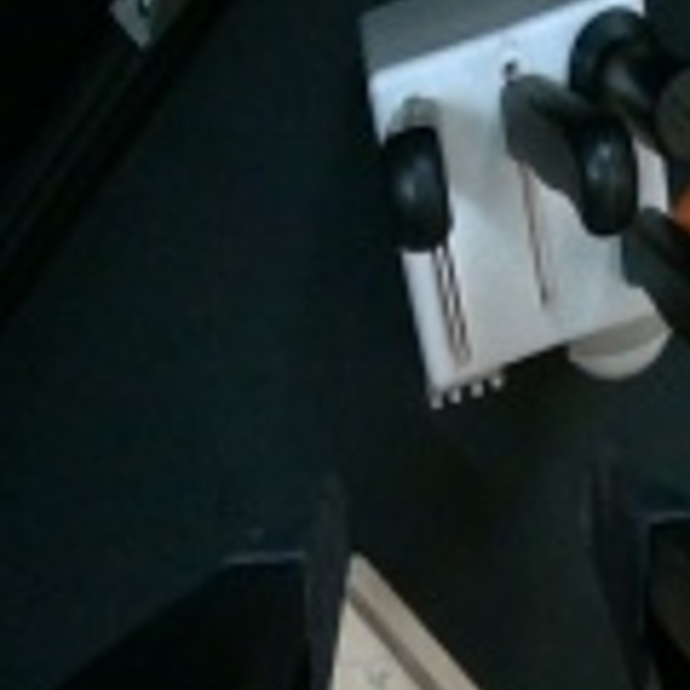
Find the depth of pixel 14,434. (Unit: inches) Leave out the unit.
14.4
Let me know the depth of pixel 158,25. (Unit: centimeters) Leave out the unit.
35.4
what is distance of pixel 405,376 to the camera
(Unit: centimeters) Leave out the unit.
34.0
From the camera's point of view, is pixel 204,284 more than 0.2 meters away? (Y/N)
Y
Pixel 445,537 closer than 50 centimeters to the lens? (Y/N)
Y
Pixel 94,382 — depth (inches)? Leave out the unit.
14.3
